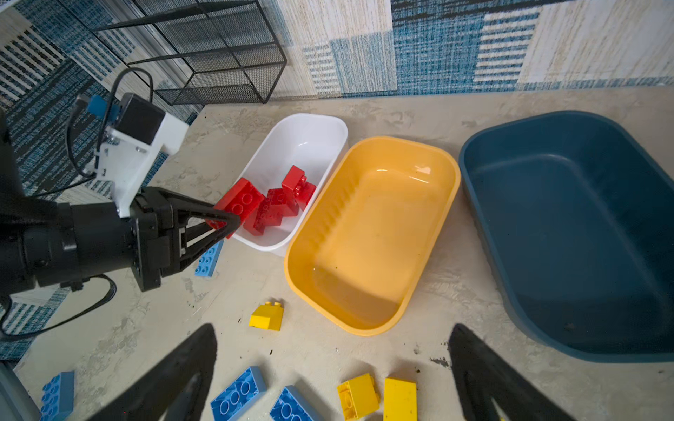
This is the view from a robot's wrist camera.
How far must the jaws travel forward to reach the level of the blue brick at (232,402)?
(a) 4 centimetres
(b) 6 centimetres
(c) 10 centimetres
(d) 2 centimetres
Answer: (c)
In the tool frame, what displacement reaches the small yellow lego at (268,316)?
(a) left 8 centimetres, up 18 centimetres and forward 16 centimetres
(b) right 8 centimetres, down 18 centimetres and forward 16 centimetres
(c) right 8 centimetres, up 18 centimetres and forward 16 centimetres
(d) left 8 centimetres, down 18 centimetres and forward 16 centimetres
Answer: (d)
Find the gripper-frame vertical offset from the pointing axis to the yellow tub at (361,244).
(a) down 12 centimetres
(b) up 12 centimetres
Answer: (a)
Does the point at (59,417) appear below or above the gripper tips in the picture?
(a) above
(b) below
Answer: (b)
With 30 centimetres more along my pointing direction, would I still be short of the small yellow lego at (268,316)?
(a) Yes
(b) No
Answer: (b)
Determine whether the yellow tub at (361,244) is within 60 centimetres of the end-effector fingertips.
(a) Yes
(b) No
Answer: (a)
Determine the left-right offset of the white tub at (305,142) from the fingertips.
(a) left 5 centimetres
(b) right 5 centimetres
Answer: (a)
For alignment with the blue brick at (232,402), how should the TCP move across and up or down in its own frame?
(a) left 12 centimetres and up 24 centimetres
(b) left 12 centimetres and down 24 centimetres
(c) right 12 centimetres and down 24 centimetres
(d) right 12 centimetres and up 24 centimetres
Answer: (b)
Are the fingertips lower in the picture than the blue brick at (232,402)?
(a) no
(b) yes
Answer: (a)
